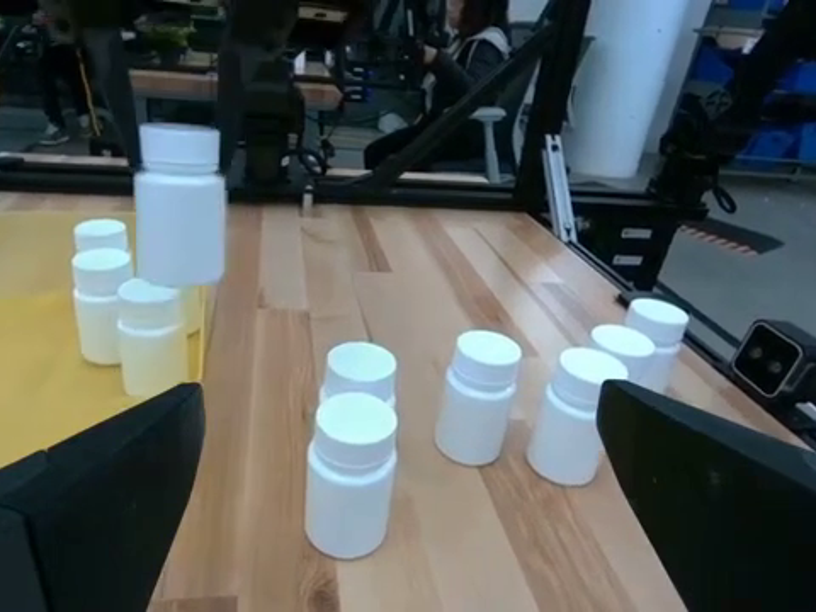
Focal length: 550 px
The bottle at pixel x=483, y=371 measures 0.037 m across.
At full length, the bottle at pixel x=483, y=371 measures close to 0.078 m.
